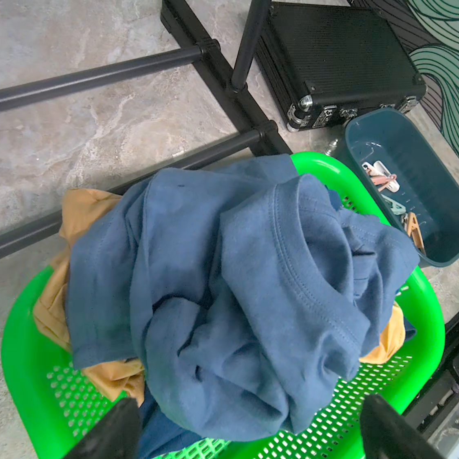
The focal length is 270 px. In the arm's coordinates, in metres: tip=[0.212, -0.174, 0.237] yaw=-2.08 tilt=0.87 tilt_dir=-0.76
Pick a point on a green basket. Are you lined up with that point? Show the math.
Green basket: pixel (316, 457)
Spot straight below the gripper: (204, 382)
Error right in the picture ≈ 0.112 m
Error up in the picture ≈ -0.063 m
Picture right, in the arm's axes = (cos(yaw), sin(yaw)) = (cos(-2.08), sin(-2.08)) = (-0.487, -0.873)
Picture up, in the arm's axes = (-sin(yaw), cos(yaw)) = (0.873, -0.487)
Move = error right × picture right + error up × picture up = 0.112 × (-0.487, -0.873) + (-0.063) × (0.873, -0.487) = (-0.110, -0.067) m
Goal = tip + move = (0.212, -0.174) + (-0.110, -0.067) = (0.102, -0.241) m
Length of the move = √((-0.110)² + (-0.067)²) = 0.129 m
Lined up (within 0.02 m)? 0.129 ≥ 0.02, so no
